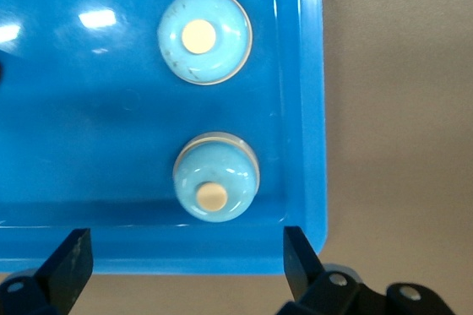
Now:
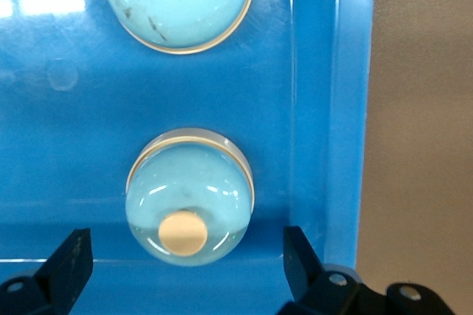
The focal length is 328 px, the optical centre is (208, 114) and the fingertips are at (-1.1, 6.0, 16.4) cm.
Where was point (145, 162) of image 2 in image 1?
[186, 154]
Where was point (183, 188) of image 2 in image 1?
[211, 169]
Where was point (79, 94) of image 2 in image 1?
[142, 111]
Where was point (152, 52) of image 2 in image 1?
[188, 83]
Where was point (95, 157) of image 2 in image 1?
[151, 153]
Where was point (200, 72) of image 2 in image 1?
[220, 94]
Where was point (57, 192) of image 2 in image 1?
[126, 177]
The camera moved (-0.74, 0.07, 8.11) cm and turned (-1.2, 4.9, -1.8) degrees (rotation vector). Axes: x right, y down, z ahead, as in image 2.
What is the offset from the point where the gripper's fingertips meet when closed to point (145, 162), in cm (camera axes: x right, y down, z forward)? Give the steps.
In image 1: (186, 154)
Lens distortion: small
Corrected for the turn = (186, 154) rotated by (1.2, -4.9, 1.8) degrees = (157, 146)
Parallax in y = 146 - 162 = -16 px
Pixels from centre = 146 - 114 = 32 px
Depth = (focal length · move down - pixels from centre · move ahead) / parallax = (328 · 0.07 - 32 · 8.11) / (-16) = (22.96 - 259.52) / (-16) = -236.56 / (-16) = 14.8 cm
Right of the camera = (x - centre x) · depth / focal length = (145 - 208) · 14.8 / 328 = -2.8 cm
Down from the camera = (y - centre y) · depth / focal length = (162 - 114) · 14.8 / 328 = 2.2 cm
From the fingertips = (right, down, depth) - fingertips = (-2.8, 2.2, 14.8) - (-1.1, 6.0, 16.4) = (-1.7, -3.8, -1.6) cm
Would the fingertips close on that exact spot? no
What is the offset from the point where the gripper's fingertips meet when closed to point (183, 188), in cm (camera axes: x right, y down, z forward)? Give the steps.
In image 1: (211, 169)
Lens distortion: small
Corrected for the turn = (211, 169) rotated by (1.2, -4.9, 1.8) degrees = (181, 162)
Parallax in y = 162 - 188 = -26 px
Pixels from centre = 162 - 114 = 48 px
Depth = (focal length · move down - pixels from centre · move ahead) / parallax = (328 · 0.07 - 48 · 8.11) / (-26) = (22.96 - 389.28) / (-26) = -366.32 / (-26) = 14.1 cm
Right of the camera = (x - centre x) · depth / focal length = (183 - 208) · 14.1 / 328 = -1.1 cm
Down from the camera = (y - centre y) · depth / focal length = (188 - 114) · 14.1 / 328 = 3.2 cm
From the fingertips = (right, down, depth) - fingertips = (-1.1, 3.2, 14.1) - (-1.1, 6.0, 16.4) = (0.0, -2.8, -2.3) cm
Would the fingertips close on that exact spot? no
